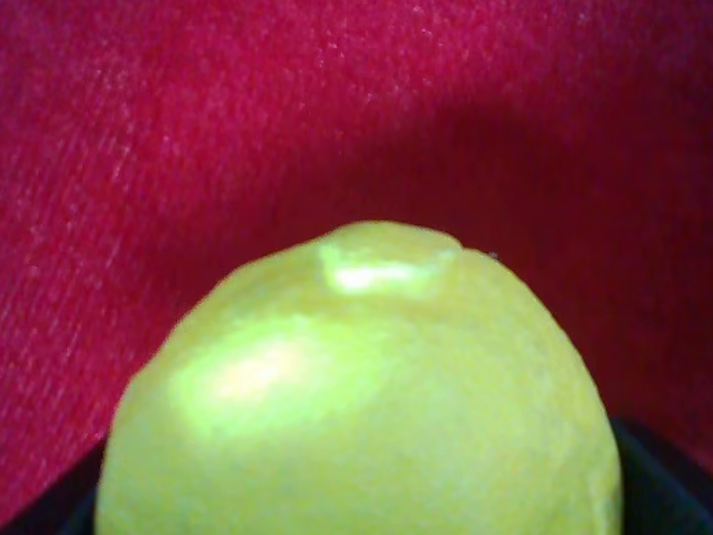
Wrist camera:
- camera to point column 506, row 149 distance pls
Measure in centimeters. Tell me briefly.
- Around 14.3 centimetres.
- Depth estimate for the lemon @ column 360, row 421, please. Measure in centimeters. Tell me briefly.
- I'd estimate 7.7 centimetres.
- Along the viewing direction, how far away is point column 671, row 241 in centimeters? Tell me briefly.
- Its depth is about 14.3 centimetres.
